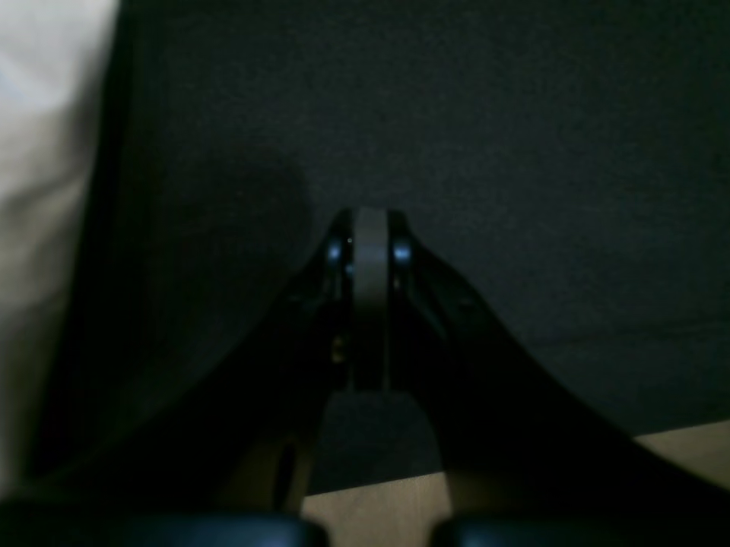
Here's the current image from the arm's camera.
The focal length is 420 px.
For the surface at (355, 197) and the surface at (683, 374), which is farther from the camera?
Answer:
The surface at (683, 374).
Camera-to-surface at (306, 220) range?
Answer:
16.1 centimeters.
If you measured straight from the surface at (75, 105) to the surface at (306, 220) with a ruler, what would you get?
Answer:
8.7 centimeters.
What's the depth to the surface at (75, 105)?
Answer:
14.5 centimeters.
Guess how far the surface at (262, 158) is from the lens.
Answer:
15.5 centimeters.
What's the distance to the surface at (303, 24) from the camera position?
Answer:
14.6 centimeters.
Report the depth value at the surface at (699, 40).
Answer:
16.2 centimeters.
